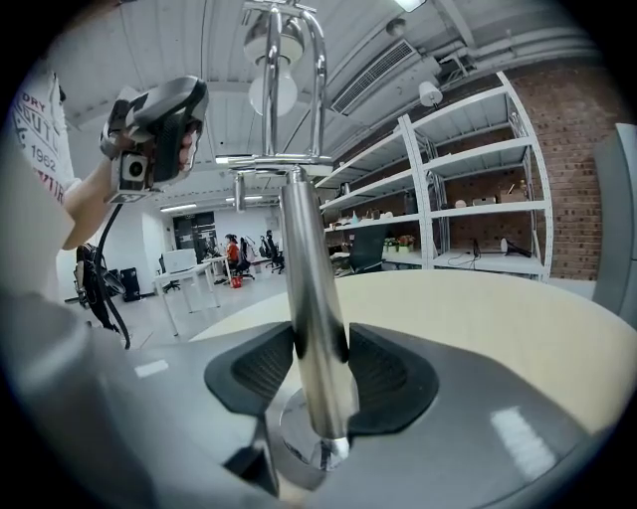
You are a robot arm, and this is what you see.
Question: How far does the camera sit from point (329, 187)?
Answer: It's roughly 106.1 inches from the lens.

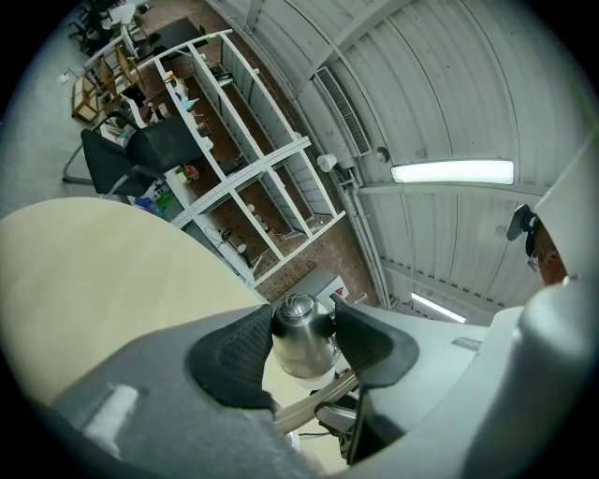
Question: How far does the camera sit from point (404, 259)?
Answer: It's roughly 93.0 inches from the lens.

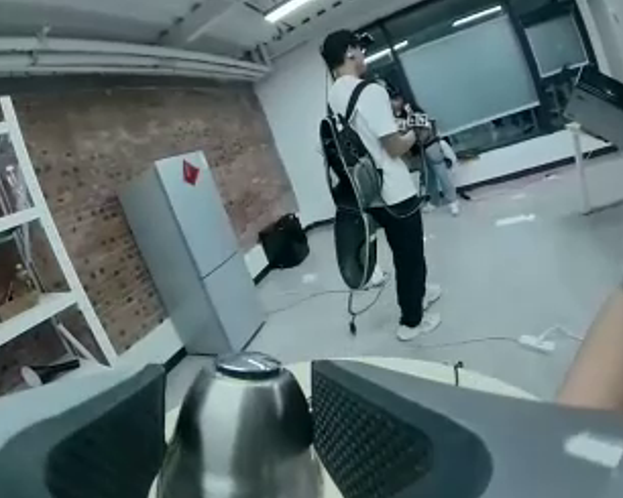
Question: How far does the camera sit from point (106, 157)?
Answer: It's roughly 72.0 inches from the lens.

